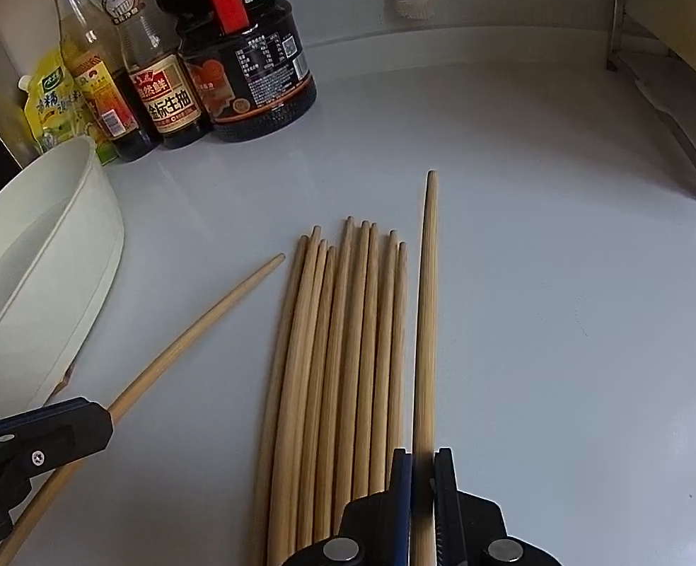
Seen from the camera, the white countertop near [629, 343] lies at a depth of 7 in.
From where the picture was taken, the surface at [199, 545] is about 6 in away.
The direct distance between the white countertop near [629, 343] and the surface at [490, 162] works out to 6 in.
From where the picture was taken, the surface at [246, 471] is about 7 in away.
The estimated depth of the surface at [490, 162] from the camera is 11 in.
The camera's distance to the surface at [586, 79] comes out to 13 in.
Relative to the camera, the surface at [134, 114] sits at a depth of 16 in.
